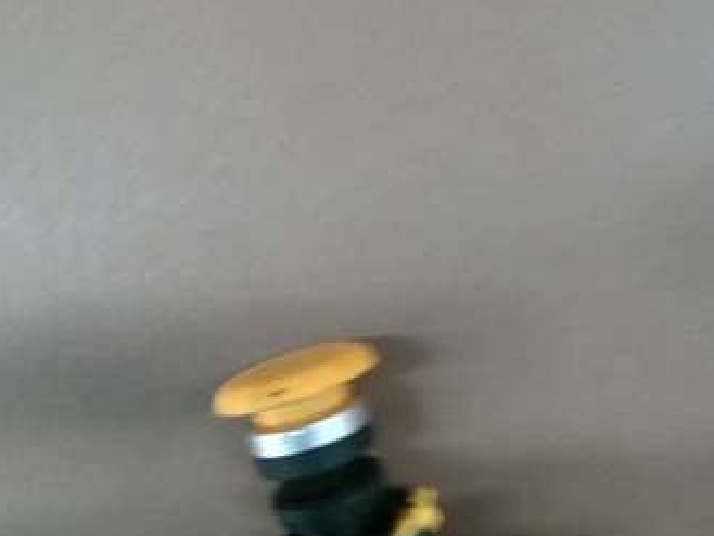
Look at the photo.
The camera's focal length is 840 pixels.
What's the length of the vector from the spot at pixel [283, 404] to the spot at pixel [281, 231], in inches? 1.8
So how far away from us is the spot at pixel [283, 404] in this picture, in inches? 7.8
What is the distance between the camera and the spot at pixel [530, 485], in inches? 8.3
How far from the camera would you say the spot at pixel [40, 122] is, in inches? 9.0
